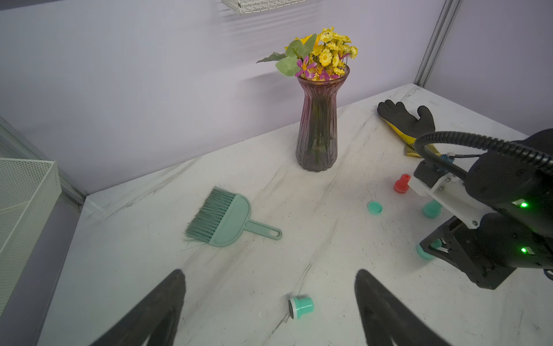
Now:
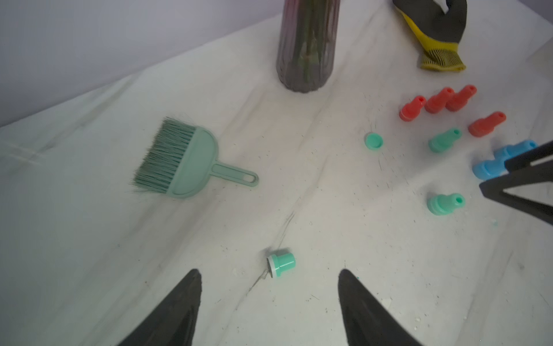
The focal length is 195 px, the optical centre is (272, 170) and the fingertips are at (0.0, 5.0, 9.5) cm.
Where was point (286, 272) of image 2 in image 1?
[306, 315]
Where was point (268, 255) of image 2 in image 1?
[290, 297]
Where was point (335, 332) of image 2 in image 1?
out of view
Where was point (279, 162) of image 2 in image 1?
[298, 222]
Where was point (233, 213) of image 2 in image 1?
[260, 261]
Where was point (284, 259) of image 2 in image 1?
[304, 302]
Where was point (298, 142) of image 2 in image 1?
[313, 207]
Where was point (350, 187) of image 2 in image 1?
[358, 244]
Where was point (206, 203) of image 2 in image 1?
[239, 252]
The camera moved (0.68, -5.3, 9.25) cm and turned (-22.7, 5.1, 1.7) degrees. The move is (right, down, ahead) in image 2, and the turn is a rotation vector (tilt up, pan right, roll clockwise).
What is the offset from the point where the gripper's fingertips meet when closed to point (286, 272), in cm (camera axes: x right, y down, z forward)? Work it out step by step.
Same point in image 1: (306, 315)
Lens distortion: small
Corrected for the turn = (306, 315) rotated by (22.7, -5.1, -1.7) degrees = (286, 217)
Disparity in y = 217 - 272 = -55 px
Pixels from centre = 217 - 170 = 47 px
Depth = (focal length × move down - pixels from centre × move ahead) / disparity = (195 × (-5.3) - 47 × 9.25) / (-55) = (-1033.5 - 434.75) / (-55) = -1468.25 / (-55) = 26.7 cm
Right of the camera ≈ 2.0 cm
Down from the camera ≈ 13.1 cm
From the fingertips = (right, down, depth) - fingertips = (2.0, 13.1, 26.7) - (0.0, 5.0, 9.5) = (2.0, 8.1, 17.2) cm
Between the fingers? no
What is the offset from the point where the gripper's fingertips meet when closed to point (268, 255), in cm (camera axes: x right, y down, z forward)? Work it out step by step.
Same point in image 1: (290, 297)
Lens distortion: small
Corrected for the turn = (290, 297) rotated by (22.7, -5.1, -1.7) degrees = (273, 205)
Disparity in y = 205 - 255 = -50 px
Pixels from centre = 205 - 170 = 35 px
Depth = (focal length × move down - pixels from centre × move ahead) / disparity = (195 × (-5.3) - 35 × 9.25) / (-50) = (-1033.5 - 323.75) / (-50) = -1357.25 / (-50) = 27.1 cm
Right of the camera ≈ -0.5 cm
Down from the camera ≈ 11.0 cm
From the fingertips = (right, down, depth) - fingertips = (-0.5, 11.0, 27.1) - (0.0, 5.0, 9.5) = (-0.5, 6.0, 17.6) cm
Between the fingers? no
